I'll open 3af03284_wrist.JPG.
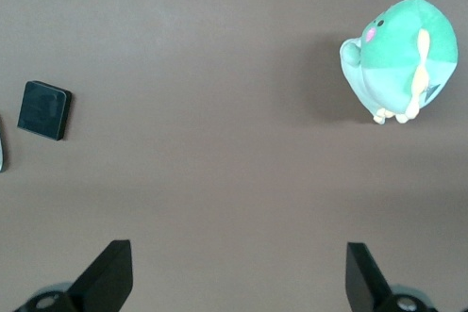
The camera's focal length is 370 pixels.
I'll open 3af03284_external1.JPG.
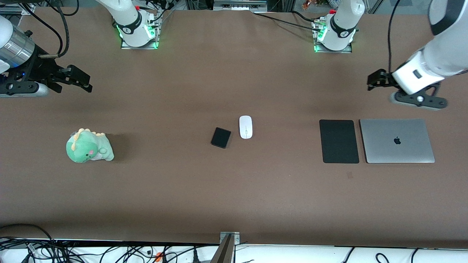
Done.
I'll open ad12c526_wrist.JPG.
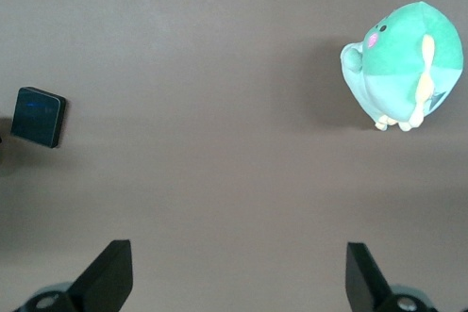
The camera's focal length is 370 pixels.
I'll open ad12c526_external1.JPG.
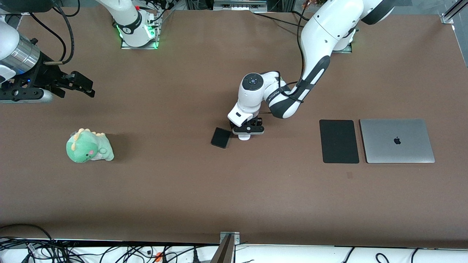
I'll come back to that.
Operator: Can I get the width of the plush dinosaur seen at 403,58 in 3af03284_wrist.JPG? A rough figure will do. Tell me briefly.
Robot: 11 centimetres
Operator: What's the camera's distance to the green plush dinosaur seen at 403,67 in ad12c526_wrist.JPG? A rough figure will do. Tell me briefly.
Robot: Around 37 centimetres.
